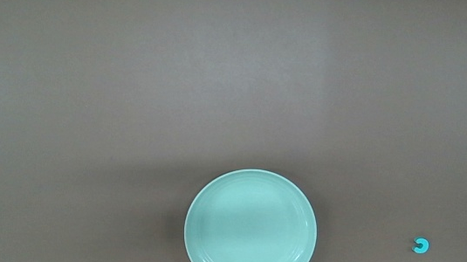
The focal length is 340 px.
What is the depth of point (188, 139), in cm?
50.7
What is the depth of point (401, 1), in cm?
48.1
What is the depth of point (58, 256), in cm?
53.2
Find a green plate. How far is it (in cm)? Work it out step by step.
Position in the image: (250, 231)
Endpoints: (184, 232), (316, 232)
Apparent size = 316 − 184 = 132 px
Physical size ≈ 19.6 cm
Depth = focal length × physical size ÷ apparent size = 340 × 19.6 ÷ 132 = 50.5 cm
